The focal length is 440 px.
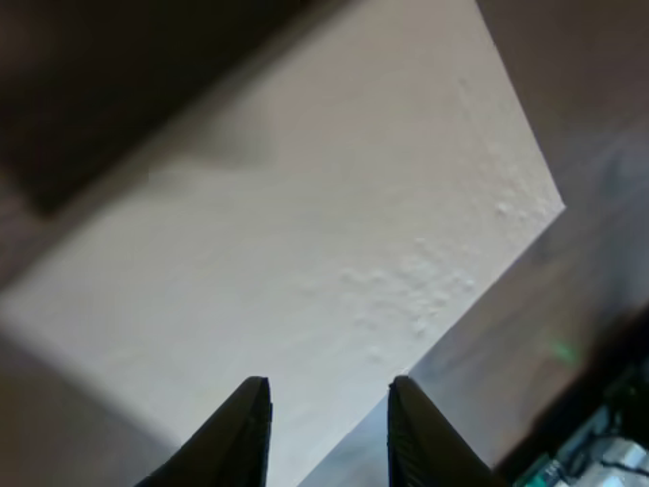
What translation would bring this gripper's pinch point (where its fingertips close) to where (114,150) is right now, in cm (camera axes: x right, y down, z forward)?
(-10.5, -8.1, 12.5)

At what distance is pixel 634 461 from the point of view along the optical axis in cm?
44.8

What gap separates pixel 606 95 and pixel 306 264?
331mm

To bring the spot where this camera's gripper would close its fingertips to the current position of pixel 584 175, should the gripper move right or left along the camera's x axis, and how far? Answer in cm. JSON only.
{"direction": "right", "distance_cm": 21.7}

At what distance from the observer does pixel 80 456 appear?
0.830ft

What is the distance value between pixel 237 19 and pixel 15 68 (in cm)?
10.6

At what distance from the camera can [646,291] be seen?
0.446m

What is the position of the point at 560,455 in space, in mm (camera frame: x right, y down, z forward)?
(226, 203, 417)

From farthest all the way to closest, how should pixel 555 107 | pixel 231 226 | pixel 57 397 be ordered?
pixel 555 107 > pixel 57 397 > pixel 231 226

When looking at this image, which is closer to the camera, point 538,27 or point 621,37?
point 538,27

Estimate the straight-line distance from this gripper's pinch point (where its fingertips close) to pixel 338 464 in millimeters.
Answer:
274

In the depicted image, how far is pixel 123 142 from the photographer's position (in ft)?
0.725

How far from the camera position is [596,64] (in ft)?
1.105

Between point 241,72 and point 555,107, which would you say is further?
point 555,107

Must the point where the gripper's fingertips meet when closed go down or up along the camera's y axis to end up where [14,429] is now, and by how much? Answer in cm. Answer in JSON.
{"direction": "down", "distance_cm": 6.7}

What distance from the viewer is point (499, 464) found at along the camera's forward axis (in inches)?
16.45

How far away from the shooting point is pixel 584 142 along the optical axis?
353mm

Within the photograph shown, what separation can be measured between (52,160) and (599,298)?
454 mm

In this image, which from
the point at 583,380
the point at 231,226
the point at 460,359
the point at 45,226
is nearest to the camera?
the point at 231,226

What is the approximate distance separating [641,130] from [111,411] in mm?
462

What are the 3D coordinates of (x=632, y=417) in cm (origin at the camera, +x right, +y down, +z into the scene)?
(29.1, 16.5, 41.1)

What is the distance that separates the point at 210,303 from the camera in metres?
0.141

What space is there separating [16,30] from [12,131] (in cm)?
4.4

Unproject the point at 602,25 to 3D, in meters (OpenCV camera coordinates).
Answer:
(0.211, -0.166, 0.329)

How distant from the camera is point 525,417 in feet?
1.364

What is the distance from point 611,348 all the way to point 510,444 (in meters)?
0.147
